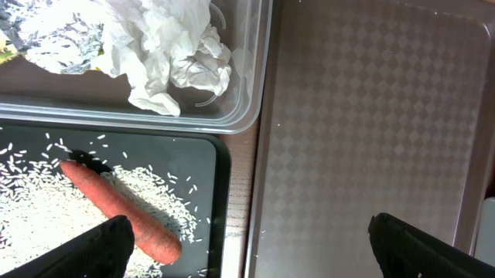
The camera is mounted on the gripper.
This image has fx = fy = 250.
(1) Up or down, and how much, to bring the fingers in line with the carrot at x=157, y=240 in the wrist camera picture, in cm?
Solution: Down: 11 cm
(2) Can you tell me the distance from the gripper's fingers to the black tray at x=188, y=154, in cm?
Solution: 16 cm
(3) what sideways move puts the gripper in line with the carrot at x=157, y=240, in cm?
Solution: Left: 8 cm
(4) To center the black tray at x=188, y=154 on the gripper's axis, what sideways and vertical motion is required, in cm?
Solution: Left: 6 cm, down: 5 cm
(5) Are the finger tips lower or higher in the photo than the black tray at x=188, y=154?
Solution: Lower
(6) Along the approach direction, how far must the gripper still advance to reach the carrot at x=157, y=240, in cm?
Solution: 9 cm
